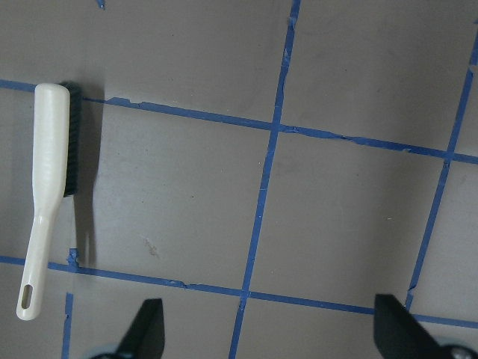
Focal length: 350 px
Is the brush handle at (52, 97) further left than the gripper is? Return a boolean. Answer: true
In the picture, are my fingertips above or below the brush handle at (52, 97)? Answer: below
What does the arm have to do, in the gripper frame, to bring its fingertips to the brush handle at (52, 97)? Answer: left 227mm, up 124mm, forward 250mm
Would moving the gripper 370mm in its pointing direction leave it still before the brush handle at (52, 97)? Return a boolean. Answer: false
